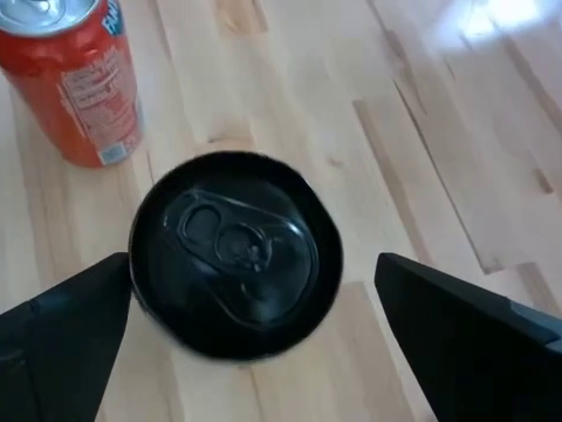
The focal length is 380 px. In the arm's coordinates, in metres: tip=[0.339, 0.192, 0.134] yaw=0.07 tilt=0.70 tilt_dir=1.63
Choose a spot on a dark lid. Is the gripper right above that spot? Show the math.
Dark lid: at (237, 247)
Going straight down, the gripper lands at: (265, 272)
Offset right in the picture ≈ -0.008 m
Offset up in the picture ≈ 0.004 m
Picture right, in the arm's axes = (cos(yaw), sin(yaw)) = (cos(0.07), sin(0.07)) = (0.998, 0.070)
Picture up, in the arm's axes = (-sin(yaw), cos(yaw)) = (-0.070, 0.998)
Move = offset right × picture right + offset up × picture up = -0.008 × (0.998, 0.070) + 0.004 × (-0.070, 0.998) = (-0.008, 0.003) m
Target = tip + move = (0.339, 0.192) + (-0.008, 0.003) = (0.331, 0.195) m
Distance to move = √((-0.008)² + 0.003²) = 0.009 m
Lined up (within 0.02 m)? 0.009 < 0.02, so yes
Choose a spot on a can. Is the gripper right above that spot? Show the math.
Can: at (55, 40)
Going straight down, the gripper lands at: (265, 272)
Offset right in the picture ≈ -0.083 m
Offset up in the picture ≈ 0.101 m
Picture right, in the arm's axes = (cos(yaw), sin(yaw)) = (cos(0.07), sin(0.07)) = (0.998, 0.070)
Picture up, in the arm's axes = (-sin(yaw), cos(yaw)) = (-0.070, 0.998)
Move = offset right × picture right + offset up × picture up = -0.083 × (0.998, 0.070) + 0.101 × (-0.070, 0.998) = (-0.090, 0.095) m
Target = tip + move = (0.339, 0.192) + (-0.090, 0.095) = (0.249, 0.287) m
Distance to move = √((-0.090)² + 0.095²) = 0.131 m
Lined up (within 0.02 m)? 0.131 ≥ 0.02, so no
